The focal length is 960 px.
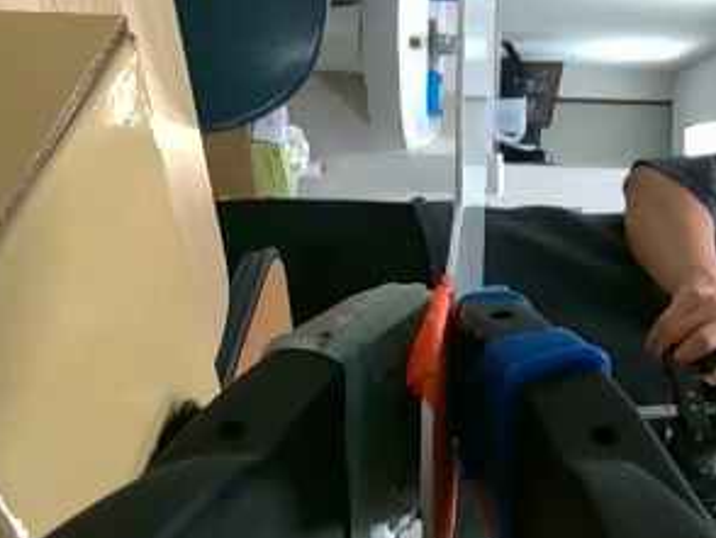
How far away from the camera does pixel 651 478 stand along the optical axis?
0.080 m

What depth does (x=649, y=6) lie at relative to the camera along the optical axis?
288.7cm

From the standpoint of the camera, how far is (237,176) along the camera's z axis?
6.962 feet

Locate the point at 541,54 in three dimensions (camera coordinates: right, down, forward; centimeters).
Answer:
(64.4, -75.2, 331.0)

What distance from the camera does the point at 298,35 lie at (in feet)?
2.069

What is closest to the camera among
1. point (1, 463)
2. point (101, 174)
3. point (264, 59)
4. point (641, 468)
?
point (641, 468)

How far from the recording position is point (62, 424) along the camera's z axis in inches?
7.33

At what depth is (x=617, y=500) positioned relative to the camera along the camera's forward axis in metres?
0.076

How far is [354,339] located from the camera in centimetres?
10.9

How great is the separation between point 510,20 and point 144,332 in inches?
120.68

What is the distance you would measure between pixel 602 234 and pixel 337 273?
284mm

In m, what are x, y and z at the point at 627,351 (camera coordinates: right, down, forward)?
(0.269, 0.083, 0.929)

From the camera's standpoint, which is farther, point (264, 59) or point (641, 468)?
point (264, 59)

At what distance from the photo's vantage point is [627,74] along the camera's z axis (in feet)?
10.777

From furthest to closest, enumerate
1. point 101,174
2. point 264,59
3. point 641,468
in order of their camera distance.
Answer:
1. point 264,59
2. point 101,174
3. point 641,468

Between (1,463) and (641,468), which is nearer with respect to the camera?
(641,468)

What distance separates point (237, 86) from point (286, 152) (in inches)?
65.23

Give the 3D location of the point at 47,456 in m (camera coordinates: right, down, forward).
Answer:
(-0.054, 0.034, 0.181)

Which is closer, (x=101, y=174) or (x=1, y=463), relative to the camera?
(x=1, y=463)

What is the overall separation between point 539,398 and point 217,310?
588 mm

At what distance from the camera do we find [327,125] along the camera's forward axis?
265.2cm

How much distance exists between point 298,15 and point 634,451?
22.35 inches
